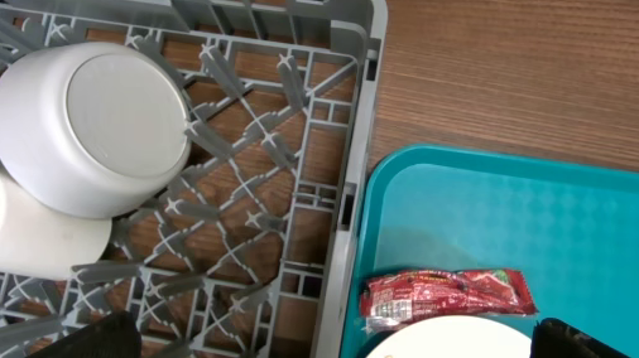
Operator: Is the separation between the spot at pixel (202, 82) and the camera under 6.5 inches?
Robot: Nope
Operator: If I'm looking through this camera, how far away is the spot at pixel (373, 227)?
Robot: 13.3 inches
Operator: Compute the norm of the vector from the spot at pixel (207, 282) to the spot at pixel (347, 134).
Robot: 6.5 inches
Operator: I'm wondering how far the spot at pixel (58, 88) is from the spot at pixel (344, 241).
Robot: 7.2 inches
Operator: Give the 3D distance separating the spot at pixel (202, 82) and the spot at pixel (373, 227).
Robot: 7.7 inches
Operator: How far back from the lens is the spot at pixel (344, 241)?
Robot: 9.6 inches
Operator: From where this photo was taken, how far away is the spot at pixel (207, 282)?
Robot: 12.9 inches
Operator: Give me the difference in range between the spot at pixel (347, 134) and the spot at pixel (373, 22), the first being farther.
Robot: 3.0 inches
